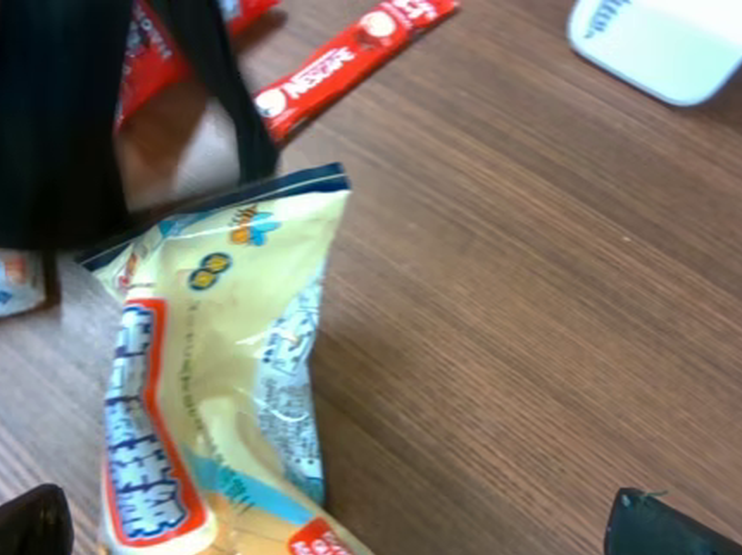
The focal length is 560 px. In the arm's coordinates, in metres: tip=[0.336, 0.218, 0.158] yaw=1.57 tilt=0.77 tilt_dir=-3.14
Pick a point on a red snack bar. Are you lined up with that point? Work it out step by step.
Red snack bar: pixel (375, 37)
Going straight down, the gripper lands at: (338, 512)
Error right in the image: about 0.019 m
Error up in the image: about 0.265 m
Image right, in the arm's axes = (cos(yaw), sin(yaw)) = (cos(1.57), sin(1.57)) = (0.001, 1.000)
Image up, in the arm's axes = (-sin(yaw), cos(yaw)) = (-1.000, 0.001)
Move = error right * image right + error up * image up = 0.019 * (0.001, 1.000) + 0.265 * (-1.000, 0.001) = (-0.265, 0.019) m
Goal = tip + move = (0.336, 0.218) + (-0.265, 0.019) = (0.071, 0.237) m
Length of the move = sqrt((-0.265)^2 + 0.019^2) = 0.266 m
Lined up (within 0.02 m)? 0.266 >= 0.02, so no
